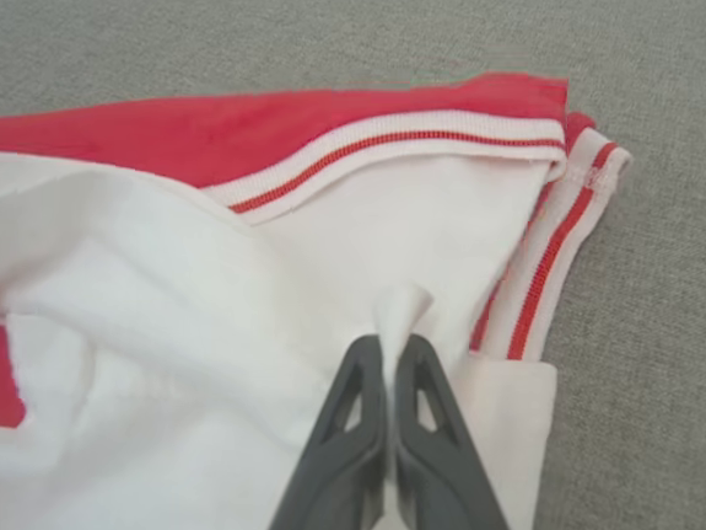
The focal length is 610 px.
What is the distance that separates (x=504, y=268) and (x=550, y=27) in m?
0.132

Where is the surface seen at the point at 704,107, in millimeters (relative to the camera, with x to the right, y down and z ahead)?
(113, -51, 186)

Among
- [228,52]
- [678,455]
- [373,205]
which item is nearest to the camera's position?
[678,455]

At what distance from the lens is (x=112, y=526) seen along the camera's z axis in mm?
124

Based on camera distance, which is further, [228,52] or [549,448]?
[228,52]

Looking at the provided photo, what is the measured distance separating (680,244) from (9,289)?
16.6 centimetres

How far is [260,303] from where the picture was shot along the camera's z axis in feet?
0.418

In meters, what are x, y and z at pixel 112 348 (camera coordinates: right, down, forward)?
(-0.053, 0.019, 0.138)

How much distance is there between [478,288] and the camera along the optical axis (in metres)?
0.136

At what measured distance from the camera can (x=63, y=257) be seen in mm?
141

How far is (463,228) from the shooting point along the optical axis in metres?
0.142

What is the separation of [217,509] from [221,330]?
36mm

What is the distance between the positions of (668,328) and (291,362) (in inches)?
3.56

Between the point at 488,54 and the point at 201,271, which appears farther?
the point at 488,54

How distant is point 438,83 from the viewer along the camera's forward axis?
0.676 feet

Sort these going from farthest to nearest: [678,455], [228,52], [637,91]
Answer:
[228,52]
[637,91]
[678,455]

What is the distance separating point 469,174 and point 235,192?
62 mm

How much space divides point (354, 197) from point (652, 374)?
0.083 metres

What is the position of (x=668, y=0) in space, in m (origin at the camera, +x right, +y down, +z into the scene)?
(0.126, -0.106, 0.233)

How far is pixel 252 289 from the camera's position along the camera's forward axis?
0.129 metres

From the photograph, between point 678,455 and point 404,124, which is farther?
point 404,124

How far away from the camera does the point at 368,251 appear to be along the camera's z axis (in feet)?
0.476

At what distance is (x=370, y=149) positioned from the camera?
154 mm
